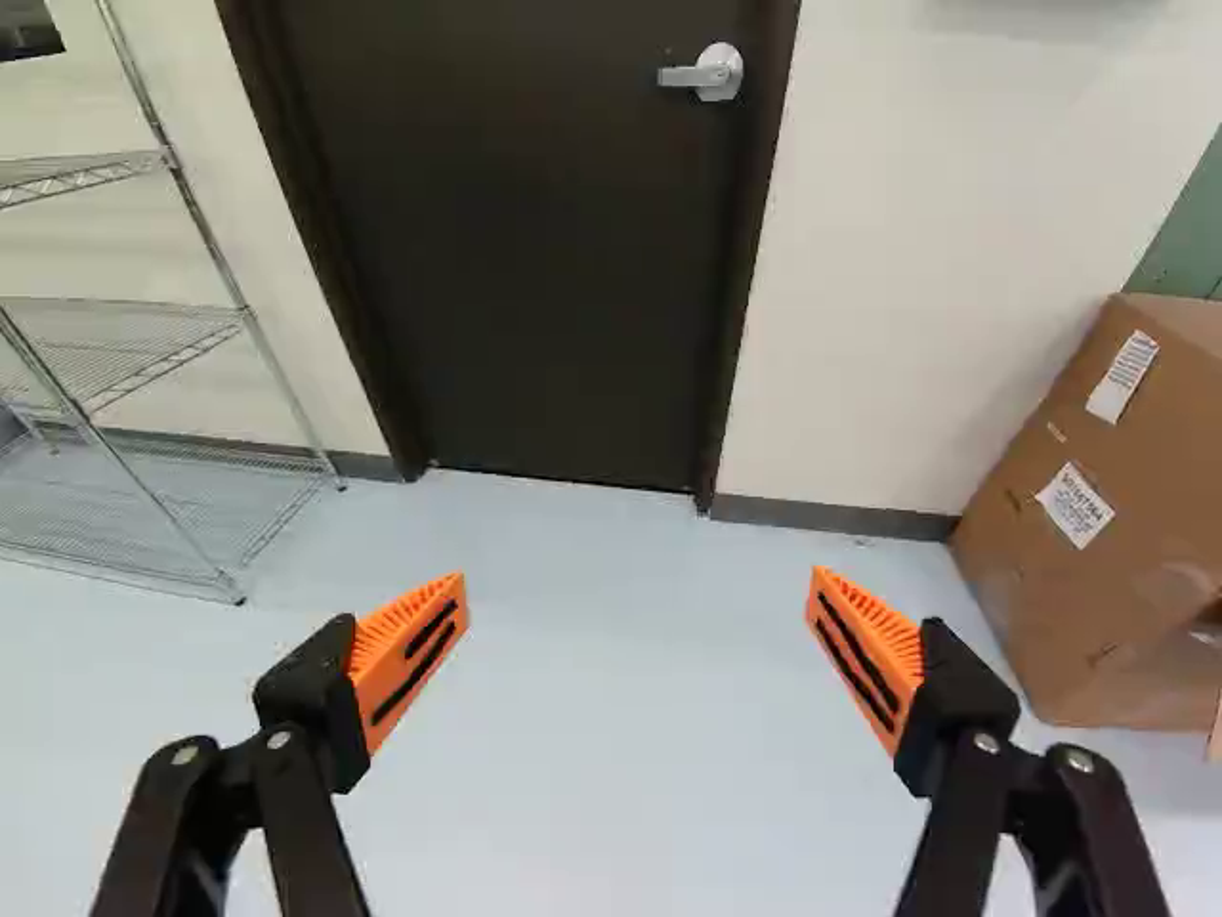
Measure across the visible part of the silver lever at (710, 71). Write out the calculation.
Actual span ≈ 14.6 cm
Endpoints: (657, 71), (743, 71)
Span in pixels = 743 - 657 = 86 px
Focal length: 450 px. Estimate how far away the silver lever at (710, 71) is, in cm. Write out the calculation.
Depth = focal length · actual span / span in pixels = 450 · 14.6 / 86 = 76.4 cm
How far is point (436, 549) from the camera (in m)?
1.22
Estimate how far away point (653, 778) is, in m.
0.81
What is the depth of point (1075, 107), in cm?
68.6
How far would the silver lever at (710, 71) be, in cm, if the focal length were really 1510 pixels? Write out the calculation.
Depth = focal length · actual span / span in pixels = 1510 · 14.6 / 86 = 256.3 cm
